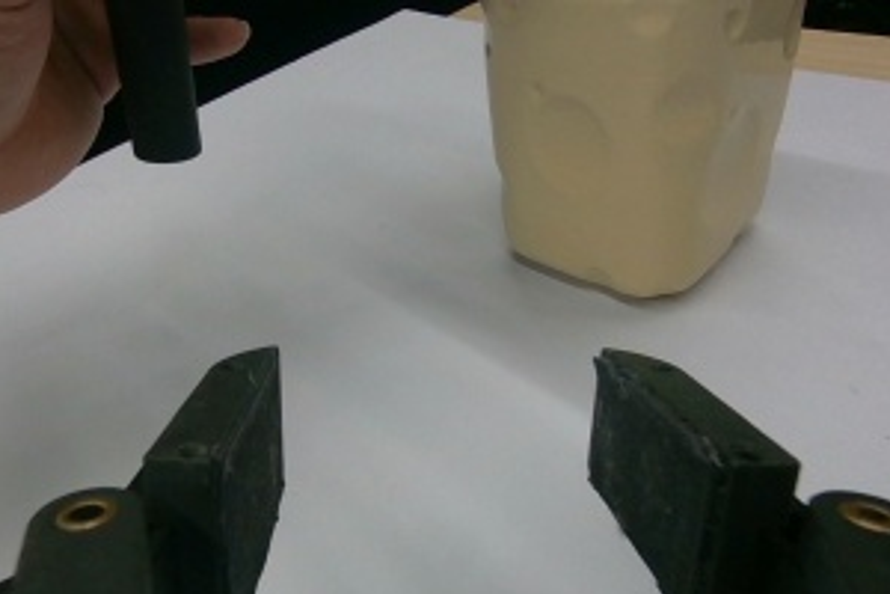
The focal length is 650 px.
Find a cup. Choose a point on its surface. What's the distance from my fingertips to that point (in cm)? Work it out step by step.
Where the fingertips would meet: at (435, 393), depth ≈ 11.2 cm
Cup: at (642, 135), depth ≈ 18.9 cm
Forward = object depth − fingertip depth = 18.9 − 11.2 = 7.7 cm
Right of the fingertips ≈ 6.7 cm
Down from the fingertips ≈ -7.1 cm
Straight-line distance = √(forward² + right² + down²) = √(7.7² + 6.7² + (-7.1)²) = 12.4 cm
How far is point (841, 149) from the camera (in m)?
0.28
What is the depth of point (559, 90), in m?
0.20
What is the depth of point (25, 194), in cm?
21.4
